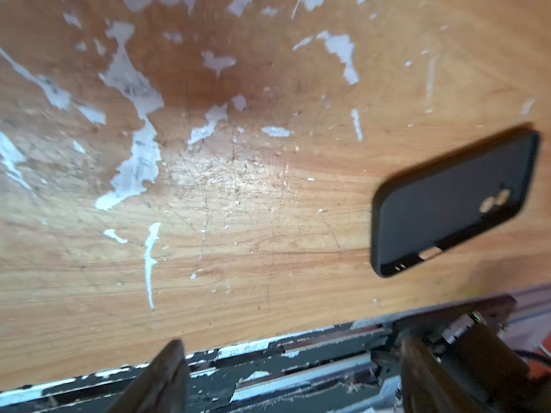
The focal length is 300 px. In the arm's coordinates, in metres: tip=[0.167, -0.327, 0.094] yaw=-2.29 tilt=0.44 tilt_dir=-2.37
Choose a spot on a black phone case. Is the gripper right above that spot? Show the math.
Black phone case: pixel (427, 215)
Where the gripper would land: (220, 218)
Error right in the picture ≈ 0.144 m
Error up in the picture ≈ -0.034 m
Picture right, in the arm's axes = (cos(yaw), sin(yaw)) = (cos(-2.29), sin(-2.29)) = (-0.659, -0.752)
Picture up, in the arm's axes = (-sin(yaw), cos(yaw)) = (0.752, -0.659)
Move = error right * picture right + error up * picture up = 0.144 * (-0.659, -0.752) + (-0.034) * (0.752, -0.659) = (-0.120, -0.086) m
Target = tip + move = (0.167, -0.327) + (-0.120, -0.086) = (0.047, -0.413) m
Length of the move = sqrt((-0.120)^2 + (-0.086)^2) = 0.148 m
Lined up (within 0.02 m)? 0.148 >= 0.02, so no
